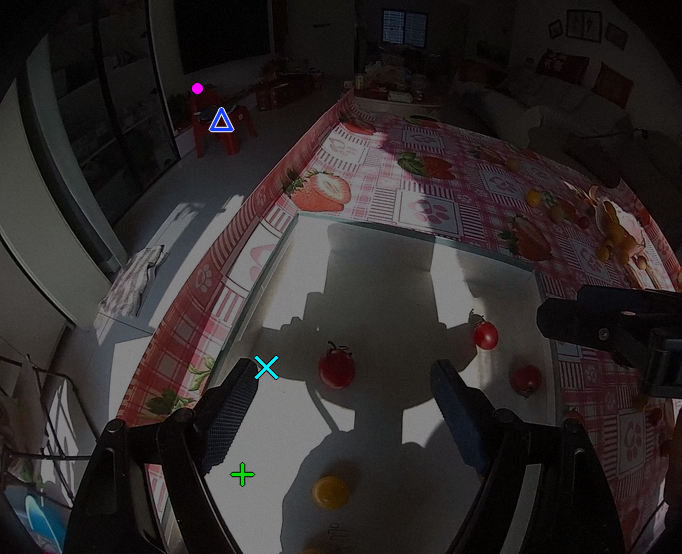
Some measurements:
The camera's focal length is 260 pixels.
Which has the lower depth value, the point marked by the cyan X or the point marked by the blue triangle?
The point marked by the cyan X.

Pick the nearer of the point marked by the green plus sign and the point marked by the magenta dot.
The point marked by the green plus sign.

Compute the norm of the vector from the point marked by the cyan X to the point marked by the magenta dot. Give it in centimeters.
253.5 centimetres.

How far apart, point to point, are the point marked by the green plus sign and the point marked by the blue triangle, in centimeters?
195.5 centimetres.

